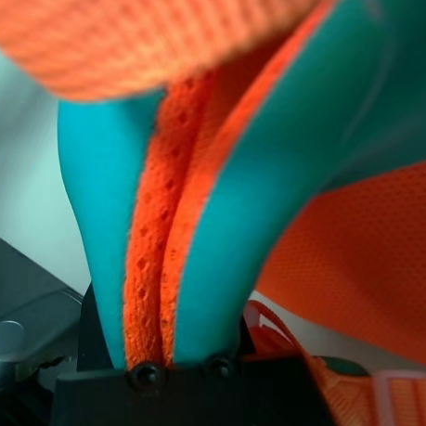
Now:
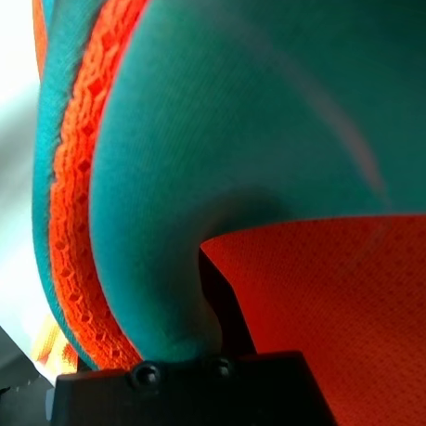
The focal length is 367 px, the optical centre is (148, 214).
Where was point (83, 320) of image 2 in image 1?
moved
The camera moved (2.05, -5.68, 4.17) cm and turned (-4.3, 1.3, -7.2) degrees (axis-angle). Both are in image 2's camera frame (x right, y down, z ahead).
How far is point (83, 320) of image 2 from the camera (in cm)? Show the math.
Same point in image 1: it moved, so can't triangulate
Estimated depth ≈ 8.3 cm
